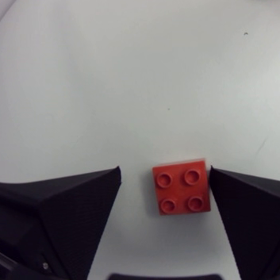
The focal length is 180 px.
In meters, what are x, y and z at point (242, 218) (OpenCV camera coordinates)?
(0.042, 0.035, 0.063)

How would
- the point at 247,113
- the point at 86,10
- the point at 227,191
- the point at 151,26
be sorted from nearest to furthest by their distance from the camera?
the point at 227,191, the point at 247,113, the point at 151,26, the point at 86,10

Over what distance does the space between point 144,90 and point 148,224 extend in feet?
0.332

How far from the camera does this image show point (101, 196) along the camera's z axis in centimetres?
8.9

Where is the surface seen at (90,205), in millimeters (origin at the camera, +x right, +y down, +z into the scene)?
(-23, 30, 77)

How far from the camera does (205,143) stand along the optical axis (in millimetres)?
113

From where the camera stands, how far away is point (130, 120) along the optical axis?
0.436ft

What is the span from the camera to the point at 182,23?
0.390 feet

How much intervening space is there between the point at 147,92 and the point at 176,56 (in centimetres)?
3.4

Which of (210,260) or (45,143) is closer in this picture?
(210,260)

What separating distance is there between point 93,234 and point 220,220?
0.084 m

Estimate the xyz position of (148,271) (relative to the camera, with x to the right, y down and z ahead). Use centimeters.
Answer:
(0.3, 11.6, 12.7)

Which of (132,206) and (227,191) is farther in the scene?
(132,206)

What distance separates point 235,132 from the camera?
10.5 centimetres

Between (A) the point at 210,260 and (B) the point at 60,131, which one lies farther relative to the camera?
(B) the point at 60,131

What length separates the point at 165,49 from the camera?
12.4cm

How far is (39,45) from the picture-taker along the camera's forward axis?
18.6cm

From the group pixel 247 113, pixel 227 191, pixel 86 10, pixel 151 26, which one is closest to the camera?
pixel 227 191

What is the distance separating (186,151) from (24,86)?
21.1 centimetres

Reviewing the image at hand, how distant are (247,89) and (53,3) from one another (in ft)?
0.918

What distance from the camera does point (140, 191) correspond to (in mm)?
130

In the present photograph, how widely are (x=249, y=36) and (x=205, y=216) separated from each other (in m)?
0.138

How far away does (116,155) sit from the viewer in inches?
5.38
